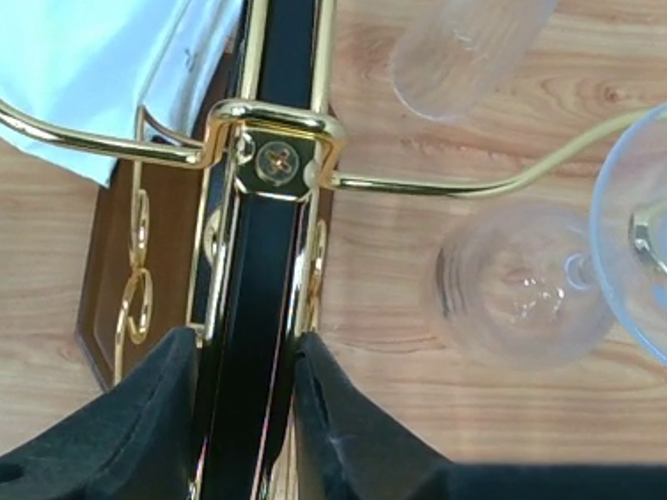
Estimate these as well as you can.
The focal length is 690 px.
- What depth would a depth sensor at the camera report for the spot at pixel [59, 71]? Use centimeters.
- The depth of the spot at pixel [59, 71] is 39 centimeters.
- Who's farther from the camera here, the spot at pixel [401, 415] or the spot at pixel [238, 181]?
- Of the spot at pixel [401, 415] and the spot at pixel [238, 181], the one farther from the camera is the spot at pixel [401, 415].
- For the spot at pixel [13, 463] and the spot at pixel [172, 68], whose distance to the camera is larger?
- Looking at the spot at pixel [13, 463] and the spot at pixel [172, 68], the one further back is the spot at pixel [172, 68].
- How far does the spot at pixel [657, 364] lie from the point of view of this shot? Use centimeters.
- In camera coordinates, the spot at pixel [657, 364] has a depth of 46 centimeters.
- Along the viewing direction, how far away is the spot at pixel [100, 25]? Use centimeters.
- The camera is separated from the spot at pixel [100, 25] by 40 centimeters.
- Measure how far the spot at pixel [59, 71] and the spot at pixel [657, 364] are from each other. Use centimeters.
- Measured in 3D, the distance from the spot at pixel [59, 71] to the spot at pixel [657, 364] is 42 centimeters.
